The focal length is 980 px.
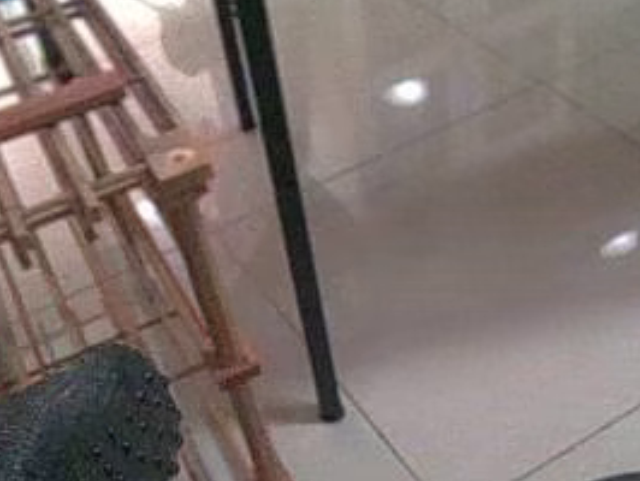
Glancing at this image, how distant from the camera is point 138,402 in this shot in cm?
9.1

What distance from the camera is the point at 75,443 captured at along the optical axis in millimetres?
81

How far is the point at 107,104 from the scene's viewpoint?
2.244 feet

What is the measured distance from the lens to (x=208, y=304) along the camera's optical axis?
2.298 feet

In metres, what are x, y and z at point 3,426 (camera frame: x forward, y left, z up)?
(0.077, 0.024, -0.014)

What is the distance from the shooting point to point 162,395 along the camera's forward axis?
96mm

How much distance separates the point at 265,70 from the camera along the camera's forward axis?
76.2 cm

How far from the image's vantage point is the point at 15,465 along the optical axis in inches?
2.91

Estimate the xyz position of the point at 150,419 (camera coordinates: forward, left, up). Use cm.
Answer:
(9.3, 1.6, -1.7)

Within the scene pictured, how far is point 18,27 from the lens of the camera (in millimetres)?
830

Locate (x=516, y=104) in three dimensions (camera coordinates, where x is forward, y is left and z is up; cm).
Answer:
(136.1, -27.5, 18.8)

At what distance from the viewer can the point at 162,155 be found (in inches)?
24.94
